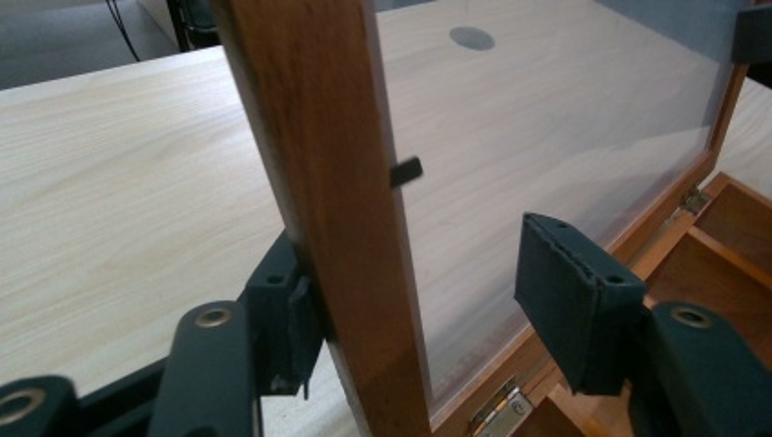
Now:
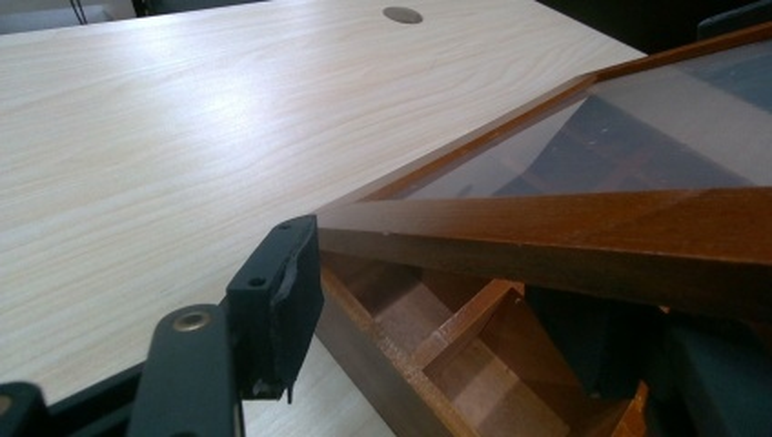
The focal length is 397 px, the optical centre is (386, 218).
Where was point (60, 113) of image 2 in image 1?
[96, 194]
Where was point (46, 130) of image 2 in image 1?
[80, 219]
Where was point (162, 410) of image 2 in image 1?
on the gripper
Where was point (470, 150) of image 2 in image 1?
hidden
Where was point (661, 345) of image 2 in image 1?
on the gripper
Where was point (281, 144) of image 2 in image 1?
hidden
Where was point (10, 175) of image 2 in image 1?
[39, 290]
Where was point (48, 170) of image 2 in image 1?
[82, 280]
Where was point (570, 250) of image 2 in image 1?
on the gripper
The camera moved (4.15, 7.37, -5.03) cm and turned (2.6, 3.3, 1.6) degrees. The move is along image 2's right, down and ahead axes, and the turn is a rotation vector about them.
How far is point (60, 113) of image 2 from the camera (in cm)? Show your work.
Match in image 1: (96, 194)
Lens distortion: small
With the camera's turn undone = (96, 194) rotated by (-2.6, -3.3, -1.6) degrees = (59, 220)
Disparity in y = 220 - 113 = 107 px
Pixels from centre = 220 - 218 = 2 px
Depth = (focal length * move down - pixels from centre * move ahead) / disparity = (397 * 7.37 - 2 * (-5.03)) / 107 = (2925.89 - (-10.06)) / 107 = 2935.95 / 107 = 27.4 cm
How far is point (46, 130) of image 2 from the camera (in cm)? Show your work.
Match in image 1: (80, 219)
Lens distortion: small
With the camera's turn undone = (80, 219) rotated by (-2.6, -3.3, -1.6) degrees = (42, 247)
Disparity in y = 247 - 130 = 117 px
Pixels from centre = 247 - 218 = 29 px
Depth = (focal length * move down - pixels from centre * move ahead) / disparity = (397 * 7.37 - 29 * (-5.03)) / 117 = (2925.89 - (-145.87)) / 117 = 3071.76 / 117 = 26.3 cm
